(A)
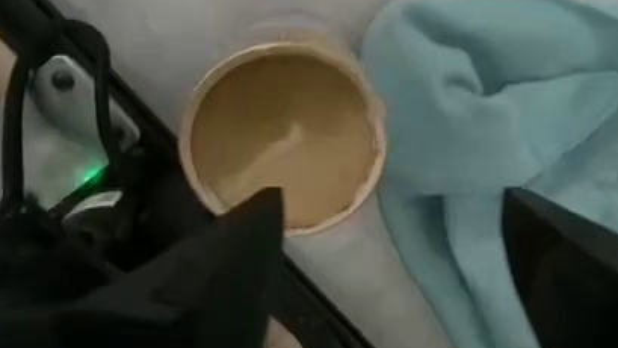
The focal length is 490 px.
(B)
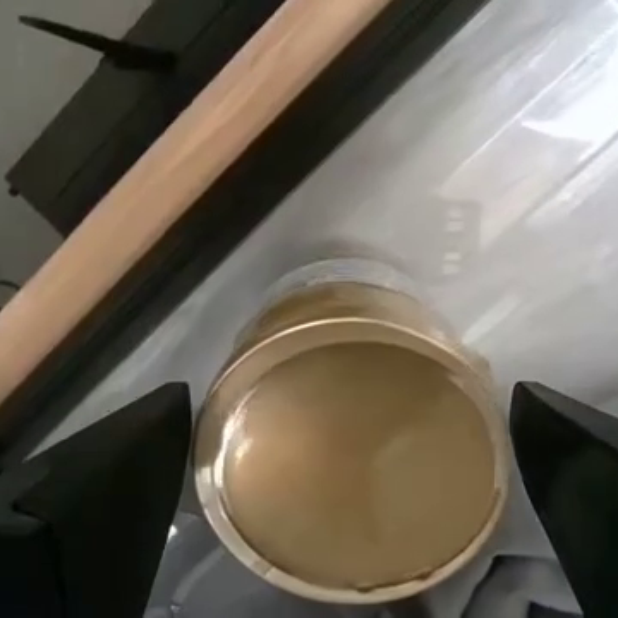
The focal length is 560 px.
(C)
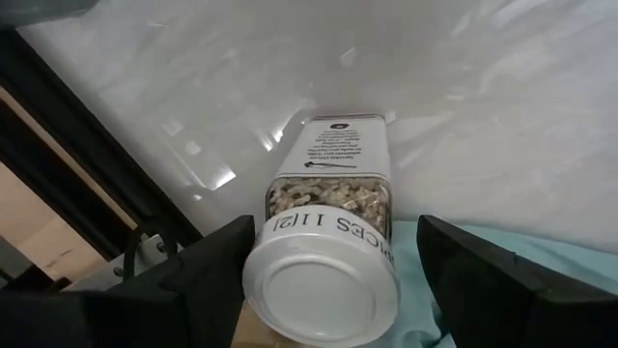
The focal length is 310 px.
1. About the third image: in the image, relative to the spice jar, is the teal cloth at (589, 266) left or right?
Right.
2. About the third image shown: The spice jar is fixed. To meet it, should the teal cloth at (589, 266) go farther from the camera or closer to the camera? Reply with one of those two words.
Closer.
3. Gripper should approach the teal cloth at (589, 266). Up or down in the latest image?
Down.
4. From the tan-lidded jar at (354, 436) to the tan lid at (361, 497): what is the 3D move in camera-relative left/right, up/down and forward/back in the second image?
Right: 0.001 m, down: 0.012 m, forward: 0.002 m.
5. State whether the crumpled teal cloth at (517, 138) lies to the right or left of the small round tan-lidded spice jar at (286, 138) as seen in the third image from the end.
Right.
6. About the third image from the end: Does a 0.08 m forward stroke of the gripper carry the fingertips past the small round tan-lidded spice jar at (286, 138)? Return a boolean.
True
